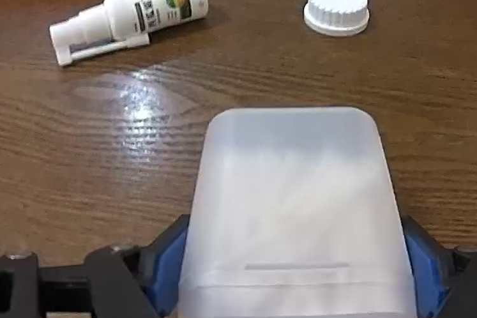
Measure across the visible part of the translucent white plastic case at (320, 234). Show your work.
Real span ≈ 5.4 cm
Opposite edges: (186, 236), (403, 233)
Apparent span = √((403 - 186)² + (236 - 233)²) = 217 px
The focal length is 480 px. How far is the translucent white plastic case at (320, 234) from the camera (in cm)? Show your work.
Depth = focal length · real span / apparent span = 480 · 5.4 / 217 = 11.9 cm
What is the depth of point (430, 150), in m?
0.22
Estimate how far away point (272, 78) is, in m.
0.25
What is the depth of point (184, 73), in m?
0.25
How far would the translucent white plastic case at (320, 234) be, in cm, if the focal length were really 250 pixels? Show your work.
Depth = focal length · real span / apparent span = 250 · 5.4 / 217 = 6.2 cm
